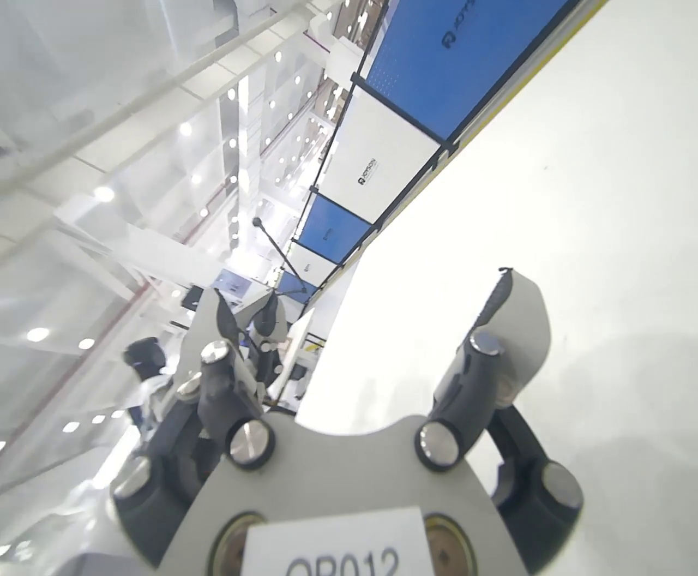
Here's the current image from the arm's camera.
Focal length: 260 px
Q1. Pick the nearer of the spot at (102,51) and the spot at (96,266).
A1. spot at (102,51)

Q2. How far does the camera sit from the spot at (590,229) in feet? Digits only.
A2. 0.6

Q3. Could you estimate how far the spot at (182,270) is from the camera in feet? Digits only.
A3. 15.5

Q4. From the camera's point of view, which is nearer: the spot at (246,34) or the spot at (372,195)?
A4. spot at (372,195)

Q5. How far back from the lens is the spot at (375,141) in feet? Digits only.
A5. 7.9

Q6. How far off is the spot at (372,195) from the spot at (246,34) in feet? Digits only.
A6. 20.8

